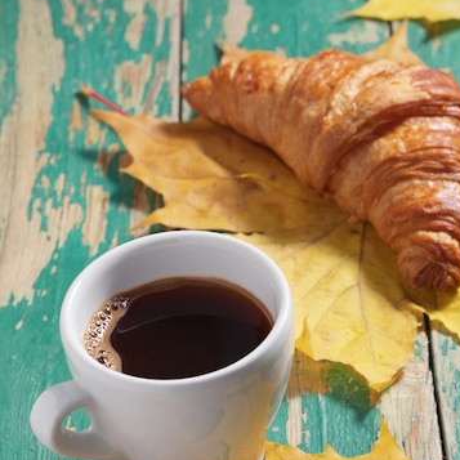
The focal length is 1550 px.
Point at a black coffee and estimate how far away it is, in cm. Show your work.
Position in the image: (177, 327)
Opposite edges: (84, 338), (271, 318)
Size in the image = sqrt((271 - 84)^2 + (338 - 318)^2) = 188 px
Real size: about 6.9 cm
Depth = focal length * real size / size in the image = 1550 * 6.9 / 188 = 56.9 cm
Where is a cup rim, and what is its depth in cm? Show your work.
Position in the image: (175, 382)
Opposite edges: (59, 327), (291, 299)
Size in the image = sqrt((291 - 59)^2 + (327 - 299)^2) = 234 px
Real size: about 8.2 cm
Depth = focal length * real size / size in the image = 1550 * 8.2 / 234 = 54.3 cm
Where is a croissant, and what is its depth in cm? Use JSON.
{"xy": [367, 146], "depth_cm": 69.4}
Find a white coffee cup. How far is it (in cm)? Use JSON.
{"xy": [173, 411], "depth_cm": 53.2}
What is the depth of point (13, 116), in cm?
78.2
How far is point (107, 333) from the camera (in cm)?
57.2
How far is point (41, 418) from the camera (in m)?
0.544
